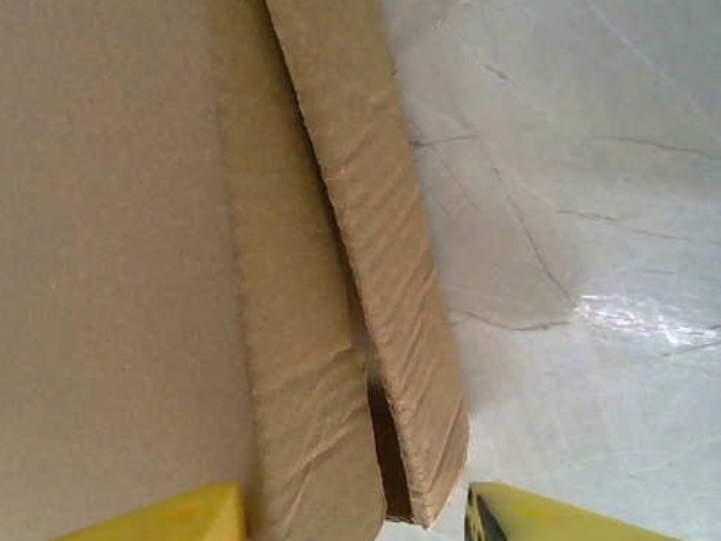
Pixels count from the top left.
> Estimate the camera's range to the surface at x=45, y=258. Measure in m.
0.128 metres, roughly.
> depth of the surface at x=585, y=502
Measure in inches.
The depth is 6.3 inches.
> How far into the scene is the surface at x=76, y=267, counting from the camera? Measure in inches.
Estimated at 4.8 inches.
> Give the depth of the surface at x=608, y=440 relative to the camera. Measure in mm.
148 millimetres from the camera.
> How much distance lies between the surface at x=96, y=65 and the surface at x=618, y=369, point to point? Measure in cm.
Roughly 13.2 centimetres.
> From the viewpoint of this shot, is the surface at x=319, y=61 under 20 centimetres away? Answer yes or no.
yes
